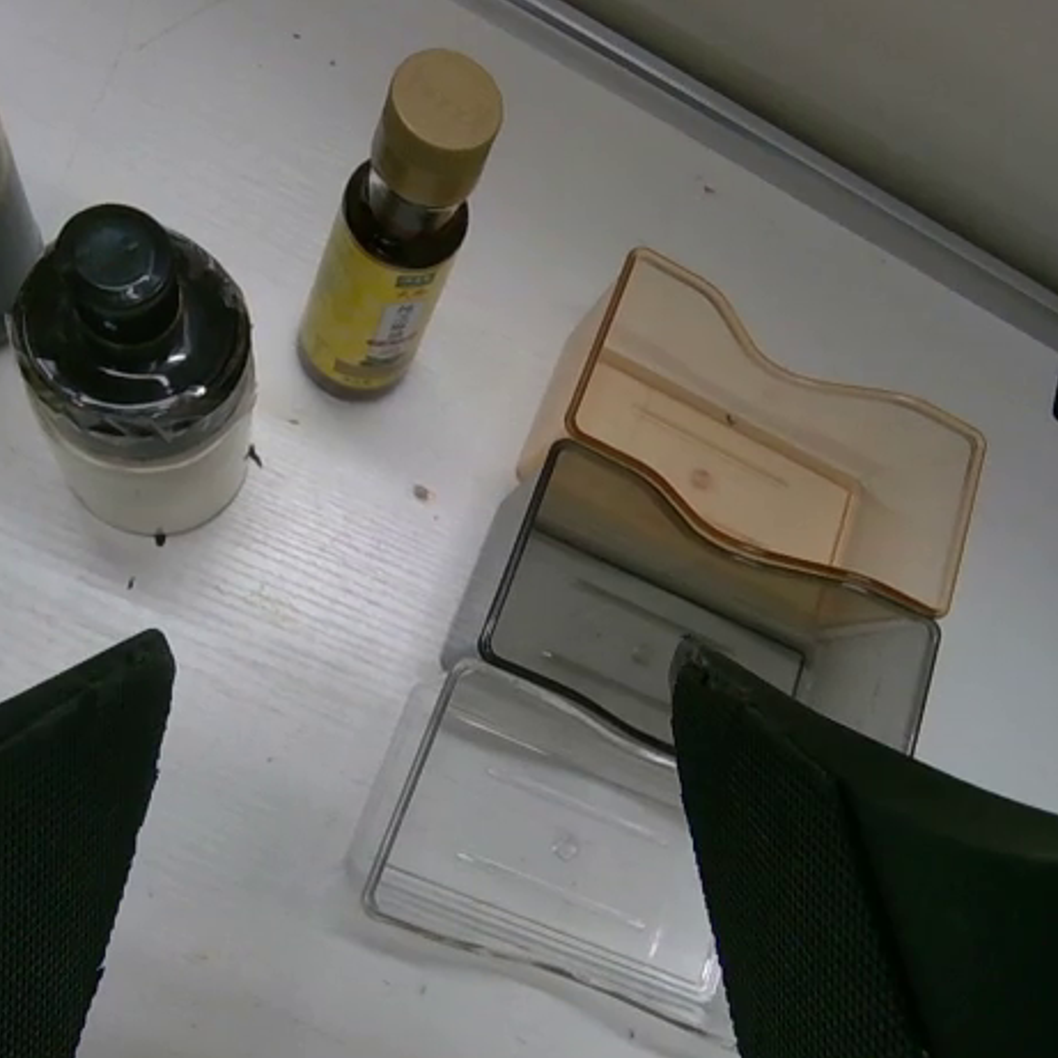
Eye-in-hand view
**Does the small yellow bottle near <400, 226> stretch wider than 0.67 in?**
Yes

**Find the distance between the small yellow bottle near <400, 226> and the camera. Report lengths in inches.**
Close to 9.6 in.

